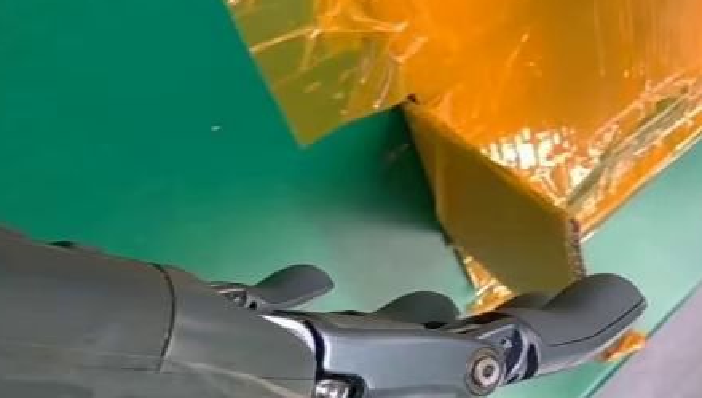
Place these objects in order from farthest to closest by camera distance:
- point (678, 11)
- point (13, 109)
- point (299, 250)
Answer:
point (678, 11)
point (299, 250)
point (13, 109)

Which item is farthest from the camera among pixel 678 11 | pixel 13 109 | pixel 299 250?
pixel 678 11

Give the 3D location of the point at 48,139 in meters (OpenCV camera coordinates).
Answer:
(-0.110, -0.022, 0.265)

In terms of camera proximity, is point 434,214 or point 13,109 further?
point 434,214

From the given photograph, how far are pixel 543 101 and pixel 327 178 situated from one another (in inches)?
6.89

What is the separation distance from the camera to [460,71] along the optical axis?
1.270 feet

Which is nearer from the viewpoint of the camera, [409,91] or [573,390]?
[409,91]

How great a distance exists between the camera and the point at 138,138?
287 millimetres

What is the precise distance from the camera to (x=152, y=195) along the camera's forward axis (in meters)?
0.30

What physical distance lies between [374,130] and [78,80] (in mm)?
155

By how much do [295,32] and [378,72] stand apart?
5.6 centimetres

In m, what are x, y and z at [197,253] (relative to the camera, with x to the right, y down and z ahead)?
(-0.070, 0.024, 0.329)

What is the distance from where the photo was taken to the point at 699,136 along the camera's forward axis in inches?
25.62

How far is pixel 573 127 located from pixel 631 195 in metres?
0.15

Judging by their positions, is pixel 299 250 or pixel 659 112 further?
pixel 659 112

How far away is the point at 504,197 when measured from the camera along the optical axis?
0.34 m

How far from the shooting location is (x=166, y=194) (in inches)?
12.01

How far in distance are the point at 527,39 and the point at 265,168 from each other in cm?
19.0

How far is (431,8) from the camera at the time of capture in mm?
356

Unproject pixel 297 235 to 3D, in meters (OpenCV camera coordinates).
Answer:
(-0.026, 0.019, 0.363)

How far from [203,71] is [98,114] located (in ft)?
0.15

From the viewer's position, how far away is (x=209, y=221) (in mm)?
325

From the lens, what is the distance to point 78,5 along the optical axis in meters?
0.25
